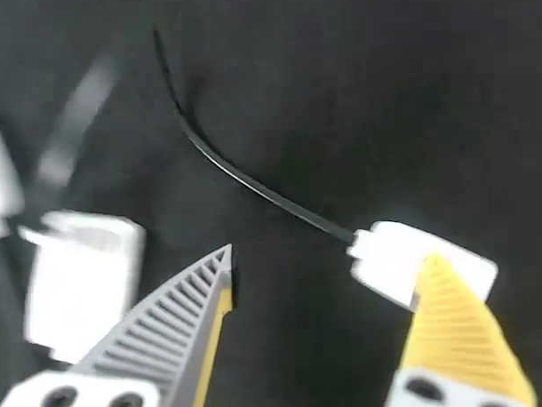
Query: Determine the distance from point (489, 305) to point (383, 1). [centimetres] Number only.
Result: 14
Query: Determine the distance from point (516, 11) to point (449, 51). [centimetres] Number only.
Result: 4
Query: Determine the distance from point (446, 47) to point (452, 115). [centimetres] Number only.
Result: 3
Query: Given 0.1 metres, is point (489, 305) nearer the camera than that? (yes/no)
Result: No
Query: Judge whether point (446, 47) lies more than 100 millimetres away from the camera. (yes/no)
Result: Yes
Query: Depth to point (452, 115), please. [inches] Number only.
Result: 7
